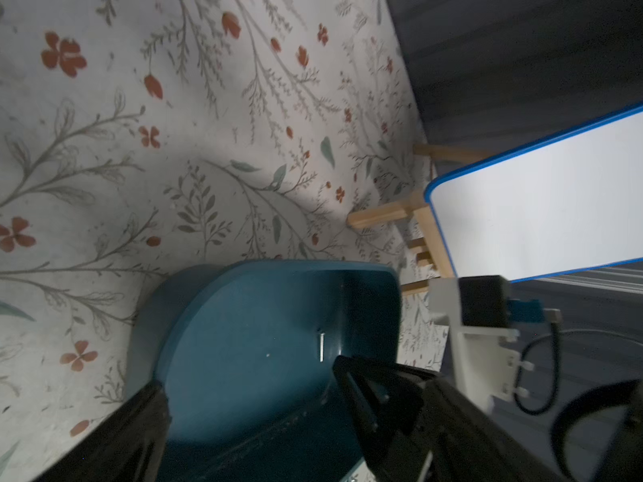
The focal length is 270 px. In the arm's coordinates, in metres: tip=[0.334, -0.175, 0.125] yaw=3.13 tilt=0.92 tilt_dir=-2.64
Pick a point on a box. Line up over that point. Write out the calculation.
Box: pixel (242, 317)
Going straight down, the gripper lands at: (161, 320)
Offset right in the image ≈ 0.060 m
Offset up in the image ≈ -0.013 m
Image right, in the arm's axes = (cos(yaw), sin(yaw)) = (cos(3.13), sin(3.13)) = (-1.000, 0.012)
Image up, in the arm's axes = (-sin(yaw), cos(yaw)) = (-0.012, -1.000)
Move = offset right × image right + offset up × image up = 0.060 × (-1.000, 0.012) + (-0.013) × (-0.012, -1.000) = (-0.060, 0.014) m
Goal = tip + move = (0.334, -0.175) + (-0.060, 0.014) = (0.274, -0.161) m
Distance to move = √((-0.060)² + 0.014²) = 0.062 m
Lined up to begin with (within 0.02 m)? 0.062 ≥ 0.02, so no
